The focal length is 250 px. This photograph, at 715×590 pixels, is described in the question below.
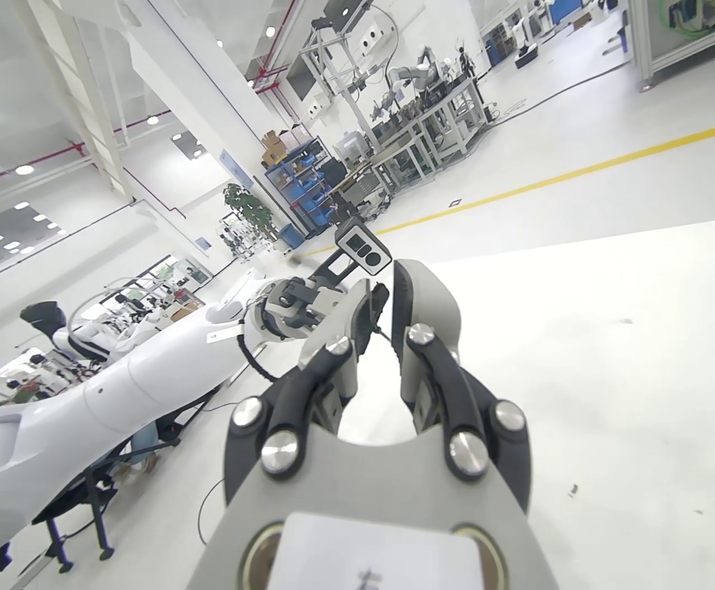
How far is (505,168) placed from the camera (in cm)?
253.2

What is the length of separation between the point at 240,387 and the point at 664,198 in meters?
3.30

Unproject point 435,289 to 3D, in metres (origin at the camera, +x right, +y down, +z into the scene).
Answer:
(0.023, 0.005, 0.102)

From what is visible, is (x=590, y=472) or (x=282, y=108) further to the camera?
(x=282, y=108)

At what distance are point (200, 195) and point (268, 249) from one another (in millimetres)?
2186

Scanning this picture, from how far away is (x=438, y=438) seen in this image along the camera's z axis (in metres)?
0.06

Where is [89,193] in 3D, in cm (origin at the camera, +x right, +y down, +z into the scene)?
(-613.9, -174.9, 527.4)

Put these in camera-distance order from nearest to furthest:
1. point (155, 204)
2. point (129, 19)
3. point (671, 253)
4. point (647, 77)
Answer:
point (671, 253)
point (647, 77)
point (129, 19)
point (155, 204)

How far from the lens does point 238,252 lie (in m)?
6.00

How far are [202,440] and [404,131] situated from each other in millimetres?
4279

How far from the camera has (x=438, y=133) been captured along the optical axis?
3681mm

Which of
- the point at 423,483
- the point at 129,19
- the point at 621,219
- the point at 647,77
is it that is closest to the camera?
the point at 423,483

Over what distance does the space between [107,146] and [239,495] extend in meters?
7.70

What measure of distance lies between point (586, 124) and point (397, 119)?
8.344 ft

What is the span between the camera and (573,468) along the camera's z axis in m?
0.24

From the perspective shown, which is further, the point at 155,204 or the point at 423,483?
the point at 155,204

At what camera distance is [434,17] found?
14.620 feet

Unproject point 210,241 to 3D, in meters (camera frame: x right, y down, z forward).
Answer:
(-4.115, -0.842, 6.072)

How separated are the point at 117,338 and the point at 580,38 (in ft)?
23.57

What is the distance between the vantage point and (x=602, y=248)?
16.18 inches

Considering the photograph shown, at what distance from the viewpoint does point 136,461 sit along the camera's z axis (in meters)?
2.03

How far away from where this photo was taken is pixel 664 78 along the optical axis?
6.621 feet

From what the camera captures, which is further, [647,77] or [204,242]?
[204,242]
